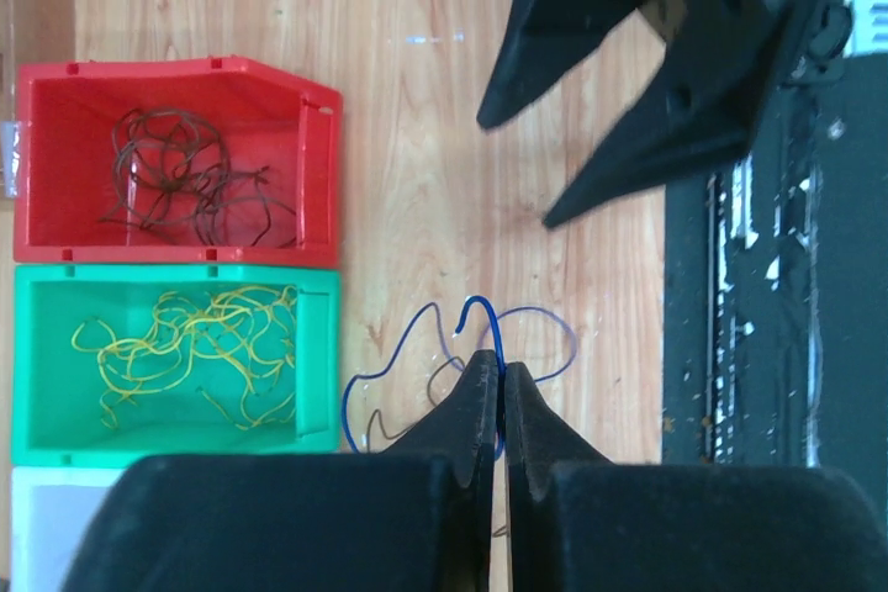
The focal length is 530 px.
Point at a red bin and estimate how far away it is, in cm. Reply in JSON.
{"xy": [176, 167], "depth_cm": 38.2}
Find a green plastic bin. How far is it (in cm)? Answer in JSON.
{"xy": [70, 296], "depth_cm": 33.7}
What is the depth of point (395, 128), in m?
0.382
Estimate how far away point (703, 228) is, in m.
0.374
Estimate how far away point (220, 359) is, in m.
0.384
